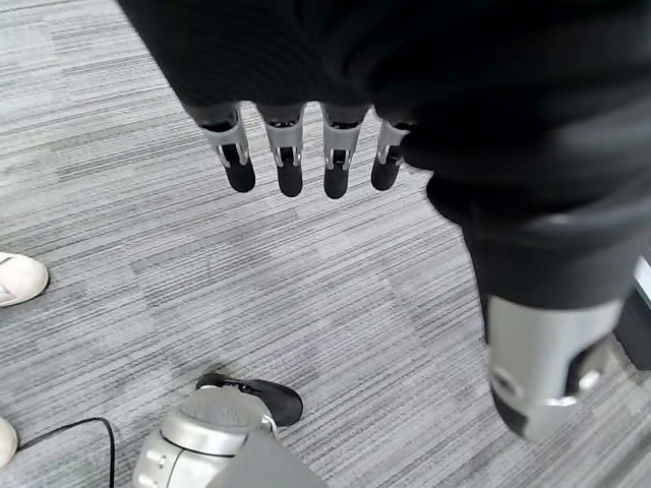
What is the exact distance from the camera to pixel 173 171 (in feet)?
2.25

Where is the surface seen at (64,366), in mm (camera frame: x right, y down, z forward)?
(-449, 176, 535)

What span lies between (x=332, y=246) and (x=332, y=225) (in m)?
0.05

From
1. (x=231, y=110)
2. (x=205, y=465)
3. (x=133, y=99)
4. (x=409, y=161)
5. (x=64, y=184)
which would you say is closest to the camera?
(x=409, y=161)

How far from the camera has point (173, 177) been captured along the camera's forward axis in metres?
0.68

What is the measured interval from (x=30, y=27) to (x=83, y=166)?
418mm

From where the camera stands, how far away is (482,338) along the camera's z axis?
70.9cm

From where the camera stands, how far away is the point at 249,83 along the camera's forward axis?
78mm

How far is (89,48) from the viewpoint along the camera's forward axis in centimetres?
74.2

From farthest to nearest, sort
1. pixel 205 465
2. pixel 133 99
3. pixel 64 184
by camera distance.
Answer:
pixel 133 99 > pixel 64 184 > pixel 205 465

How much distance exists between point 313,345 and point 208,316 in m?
0.21

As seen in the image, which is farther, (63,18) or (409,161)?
(63,18)

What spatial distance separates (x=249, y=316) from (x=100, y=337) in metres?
0.25

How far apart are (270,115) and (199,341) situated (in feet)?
1.82

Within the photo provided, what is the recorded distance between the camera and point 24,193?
2.004ft

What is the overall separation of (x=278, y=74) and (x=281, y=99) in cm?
1.4

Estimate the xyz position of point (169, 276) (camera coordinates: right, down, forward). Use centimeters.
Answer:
(-31.3, 2.8, 61.3)

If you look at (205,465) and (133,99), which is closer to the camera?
(205,465)

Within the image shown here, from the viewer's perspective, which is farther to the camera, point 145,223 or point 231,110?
point 145,223

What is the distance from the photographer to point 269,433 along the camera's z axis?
0.28 metres

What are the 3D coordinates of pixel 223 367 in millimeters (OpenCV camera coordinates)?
(-199, 194, 583)

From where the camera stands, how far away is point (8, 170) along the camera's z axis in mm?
619

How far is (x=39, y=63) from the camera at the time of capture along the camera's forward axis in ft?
2.31
